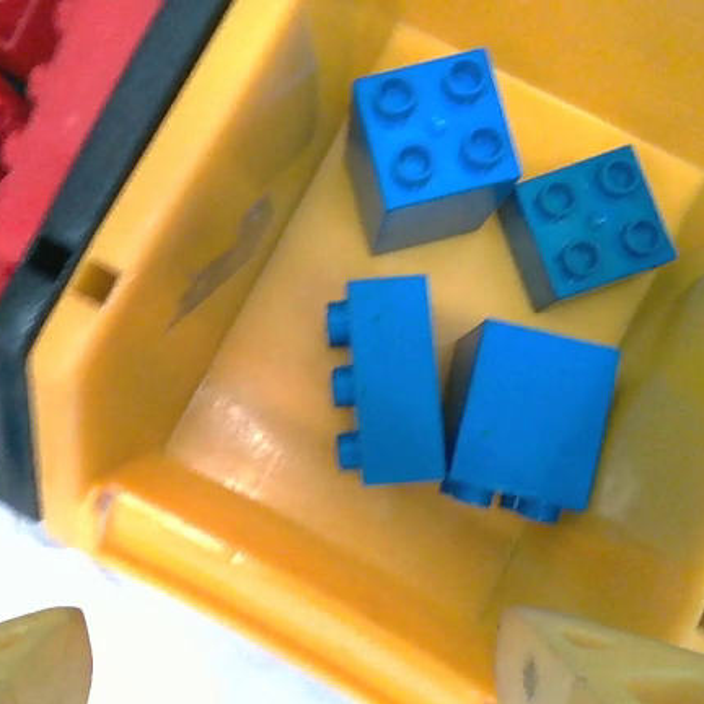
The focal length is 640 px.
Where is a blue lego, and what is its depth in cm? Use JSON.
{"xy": [584, 227], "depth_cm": 16.1}
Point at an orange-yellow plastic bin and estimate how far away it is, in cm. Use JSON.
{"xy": [188, 422], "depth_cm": 18.0}
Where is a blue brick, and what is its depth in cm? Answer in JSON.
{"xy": [431, 158], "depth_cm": 14.1}
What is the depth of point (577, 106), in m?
0.181
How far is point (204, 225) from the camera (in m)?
0.121
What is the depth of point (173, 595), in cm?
14.7
